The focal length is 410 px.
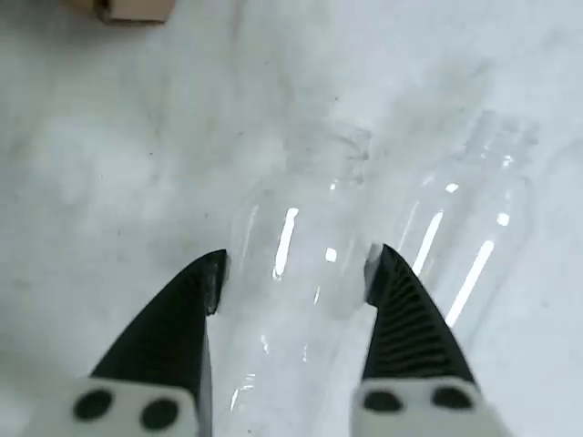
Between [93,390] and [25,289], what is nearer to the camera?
[93,390]

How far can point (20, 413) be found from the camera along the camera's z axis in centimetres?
20.1

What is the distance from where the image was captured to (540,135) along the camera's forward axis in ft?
0.49

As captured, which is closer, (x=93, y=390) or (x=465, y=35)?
(x=93, y=390)

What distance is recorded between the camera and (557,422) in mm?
202

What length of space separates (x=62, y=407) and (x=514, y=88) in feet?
0.51

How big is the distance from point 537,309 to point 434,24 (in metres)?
0.12

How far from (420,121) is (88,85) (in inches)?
4.59

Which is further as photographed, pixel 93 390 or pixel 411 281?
pixel 411 281

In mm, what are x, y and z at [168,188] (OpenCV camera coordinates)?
(-49, -11, 157)

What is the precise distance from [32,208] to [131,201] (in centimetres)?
3.9

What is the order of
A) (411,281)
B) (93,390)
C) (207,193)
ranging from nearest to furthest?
(93,390) < (411,281) < (207,193)

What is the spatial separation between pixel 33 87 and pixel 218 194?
73mm

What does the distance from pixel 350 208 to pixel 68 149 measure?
0.11 metres

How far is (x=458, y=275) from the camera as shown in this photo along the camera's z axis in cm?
17.1

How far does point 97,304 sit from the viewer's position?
17.7 centimetres

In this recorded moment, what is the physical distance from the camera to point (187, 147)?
0.494 feet

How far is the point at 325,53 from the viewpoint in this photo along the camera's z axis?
13.8 cm

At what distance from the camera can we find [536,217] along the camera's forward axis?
0.16 meters

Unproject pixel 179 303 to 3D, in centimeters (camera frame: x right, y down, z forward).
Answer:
(-3.1, 2.2, 10.7)

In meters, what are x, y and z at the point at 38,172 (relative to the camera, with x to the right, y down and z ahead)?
(-0.097, -0.017, 0.154)

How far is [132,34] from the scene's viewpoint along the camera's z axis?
0.14 metres

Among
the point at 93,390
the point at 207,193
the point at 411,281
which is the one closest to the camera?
the point at 93,390
